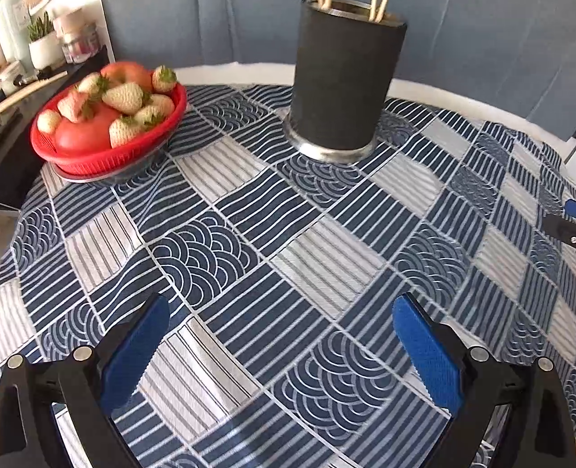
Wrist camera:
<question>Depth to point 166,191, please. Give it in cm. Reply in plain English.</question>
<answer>The range from the camera to point 166,191 is 25.1 centimetres.</answer>
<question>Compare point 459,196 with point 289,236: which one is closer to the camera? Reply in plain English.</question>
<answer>Of point 459,196 and point 289,236, nearest the camera position is point 289,236.</answer>
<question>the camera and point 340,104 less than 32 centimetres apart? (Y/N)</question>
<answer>Y</answer>
